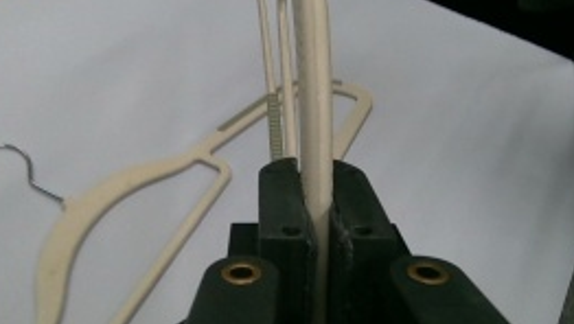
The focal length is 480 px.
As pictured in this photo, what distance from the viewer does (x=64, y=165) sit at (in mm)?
297

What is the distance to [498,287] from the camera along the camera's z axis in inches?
11.37

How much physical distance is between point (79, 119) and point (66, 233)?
96 mm

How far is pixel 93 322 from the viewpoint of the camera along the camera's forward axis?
9.22 inches

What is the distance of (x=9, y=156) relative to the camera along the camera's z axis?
29.4cm

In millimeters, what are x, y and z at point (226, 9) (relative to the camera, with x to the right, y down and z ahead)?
(-57, -144, 449)

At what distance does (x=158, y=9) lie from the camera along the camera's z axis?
0.431m

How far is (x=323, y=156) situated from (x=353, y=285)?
0.025 meters

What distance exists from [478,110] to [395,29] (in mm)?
122

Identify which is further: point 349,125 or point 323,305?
point 349,125

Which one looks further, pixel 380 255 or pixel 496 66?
pixel 496 66

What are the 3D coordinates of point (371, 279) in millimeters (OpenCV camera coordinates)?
(14, 19, 79)

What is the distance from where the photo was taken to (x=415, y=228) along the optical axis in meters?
0.309

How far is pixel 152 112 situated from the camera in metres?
0.342

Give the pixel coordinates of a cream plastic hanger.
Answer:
(310,73)

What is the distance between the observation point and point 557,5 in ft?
0.629

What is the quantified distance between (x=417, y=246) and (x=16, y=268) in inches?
9.17

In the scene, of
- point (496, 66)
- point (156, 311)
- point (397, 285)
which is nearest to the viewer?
point (397, 285)
